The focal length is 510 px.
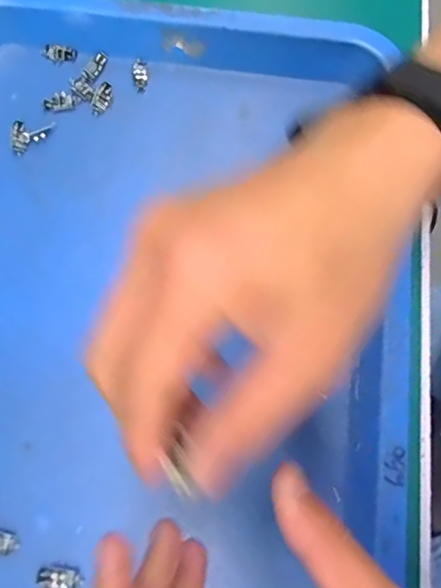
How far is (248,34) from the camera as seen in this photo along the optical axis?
35.2 cm

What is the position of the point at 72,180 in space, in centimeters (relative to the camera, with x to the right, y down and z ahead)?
(-10.7, -8.2, 36.2)

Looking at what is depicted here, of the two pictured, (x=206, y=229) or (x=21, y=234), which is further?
(x=21, y=234)

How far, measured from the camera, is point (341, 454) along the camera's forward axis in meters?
0.330

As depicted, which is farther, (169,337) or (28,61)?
(28,61)

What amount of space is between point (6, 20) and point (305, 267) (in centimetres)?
33.4

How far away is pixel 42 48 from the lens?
37.8cm

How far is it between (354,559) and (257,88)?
0.307 m

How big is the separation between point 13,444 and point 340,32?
0.352m

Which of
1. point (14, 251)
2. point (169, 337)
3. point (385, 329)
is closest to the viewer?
point (169, 337)

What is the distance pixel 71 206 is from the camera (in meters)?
0.361

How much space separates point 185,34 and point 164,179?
0.107 metres

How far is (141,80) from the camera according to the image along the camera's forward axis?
37.2cm

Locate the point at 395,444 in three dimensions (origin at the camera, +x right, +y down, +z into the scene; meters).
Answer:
(0.100, 0.085, 0.302)

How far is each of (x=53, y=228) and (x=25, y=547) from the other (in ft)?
0.649

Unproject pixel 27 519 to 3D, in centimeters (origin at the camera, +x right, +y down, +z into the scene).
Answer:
(-11.6, 13.3, 32.2)

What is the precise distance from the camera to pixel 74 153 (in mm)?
364

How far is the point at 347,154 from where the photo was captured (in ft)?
0.563

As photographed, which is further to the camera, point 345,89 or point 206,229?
point 345,89

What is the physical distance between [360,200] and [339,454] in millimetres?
211

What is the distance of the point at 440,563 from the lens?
432 mm

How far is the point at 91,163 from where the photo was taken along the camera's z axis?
0.367 m

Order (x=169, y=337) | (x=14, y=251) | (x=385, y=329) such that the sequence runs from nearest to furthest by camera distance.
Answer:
(x=169, y=337) → (x=385, y=329) → (x=14, y=251)
